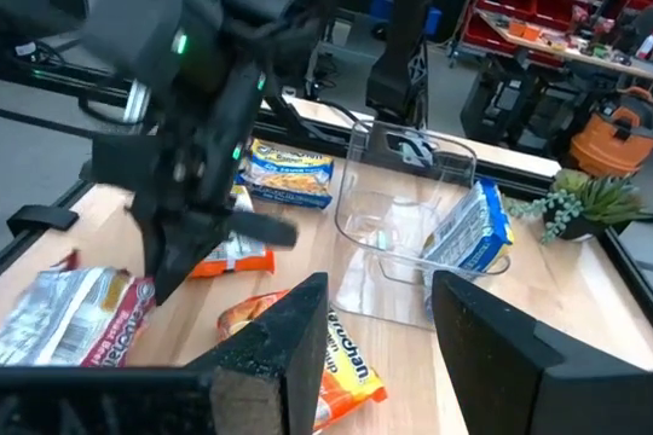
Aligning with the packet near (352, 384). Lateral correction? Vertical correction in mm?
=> left 2 and down 182
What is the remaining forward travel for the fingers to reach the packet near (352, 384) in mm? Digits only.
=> 154
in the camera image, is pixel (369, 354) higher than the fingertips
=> no
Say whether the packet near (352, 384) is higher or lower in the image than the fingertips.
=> lower
